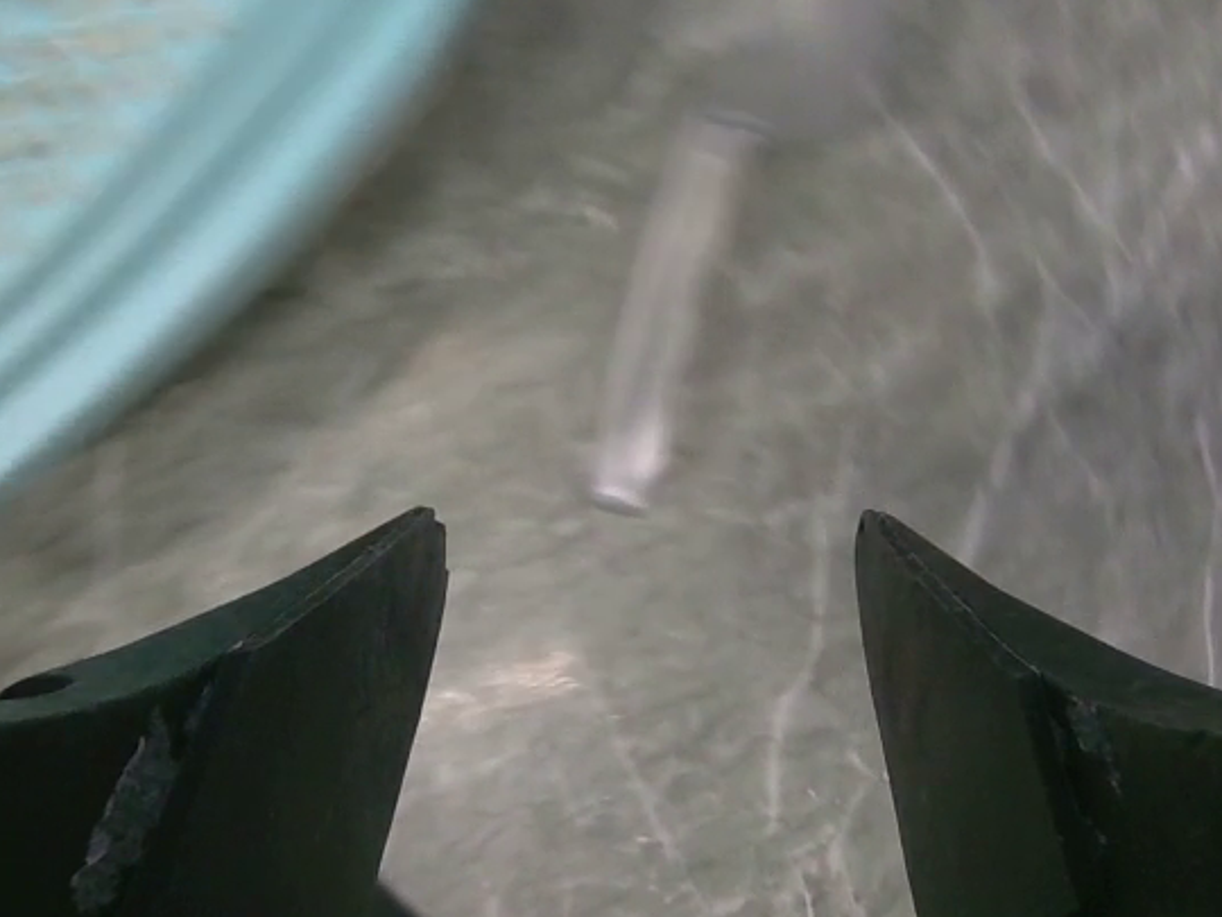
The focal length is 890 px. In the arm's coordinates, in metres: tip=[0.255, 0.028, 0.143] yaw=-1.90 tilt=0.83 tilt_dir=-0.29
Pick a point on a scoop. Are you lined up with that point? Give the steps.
Scoop: pixel (795, 84)
Going straight down, the gripper lands at: (686, 458)
Offset right in the picture: about 0.033 m
Offset up in the picture: about 0.115 m
Picture right, in the arm's axes = (cos(yaw), sin(yaw)) = (cos(-1.90), sin(-1.90)) = (-0.323, -0.946)
Picture up, in the arm's axes = (-sin(yaw), cos(yaw)) = (0.946, -0.323)
Move = offset right * picture right + offset up * picture up = 0.033 * (-0.323, -0.946) + 0.115 * (0.946, -0.323) = (0.098, -0.068) m
New position = tip + move = (0.255, 0.028) + (0.098, -0.068) = (0.353, -0.040) m
Distance to move = sqrt(0.098^2 + (-0.068)^2) = 0.119 m
Lined up (within 0.02 m)? 0.119 >= 0.02, so no
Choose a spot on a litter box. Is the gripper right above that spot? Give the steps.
Litter box: pixel (182, 62)
Going straight down, the gripper lands at: (686, 458)
Offset right in the picture: about -0.091 m
Offset up in the picture: about 0.085 m
Picture right, in the arm's axes = (cos(yaw), sin(yaw)) = (cos(-1.90), sin(-1.90)) = (-0.323, -0.946)
Picture up, in the arm's axes = (-sin(yaw), cos(yaw)) = (0.946, -0.323)
Move = offset right * picture right + offset up * picture up = -0.091 * (-0.323, -0.946) + 0.085 * (0.946, -0.323) = (0.110, 0.059) m
New position = tip + move = (0.255, 0.028) + (0.110, 0.059) = (0.365, 0.087) m
Distance to move = sqrt(0.110^2 + 0.059^2) = 0.125 m
Lined up (within 0.02 m)? 0.125 >= 0.02, so no
